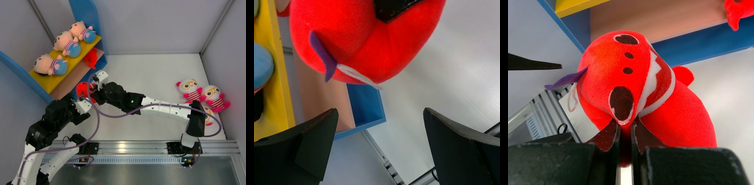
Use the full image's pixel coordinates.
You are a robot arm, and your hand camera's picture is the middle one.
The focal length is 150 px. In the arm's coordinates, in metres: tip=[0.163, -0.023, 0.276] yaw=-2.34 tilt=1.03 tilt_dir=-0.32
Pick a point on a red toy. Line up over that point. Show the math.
Red toy: pixel (358, 38)
Where the gripper would land: (445, 101)
Gap right in the picture ~ 0.018 m, after correcting for the viewing angle (in raw pixels, the point is left of the landing spot)
Gap up in the picture ~ 0.055 m
Picture right, in the arm's axes = (cos(yaw), sin(yaw)) = (cos(-2.34), sin(-2.34)) = (-0.696, -0.718)
Picture up, in the arm's axes = (-sin(yaw), cos(yaw)) = (0.718, -0.696)
Move = gap right * picture right + gap up * picture up = 0.018 * (-0.696, -0.718) + 0.055 * (0.718, -0.696) = (0.027, -0.051) m
New position = tip + move = (0.163, -0.023) + (0.027, -0.051) = (0.190, -0.074) m
Distance to move = sqrt(0.027**2 + (-0.051)**2) = 0.058 m
Lined up before moving (within 0.02 m)? 0.058 >= 0.02, so no
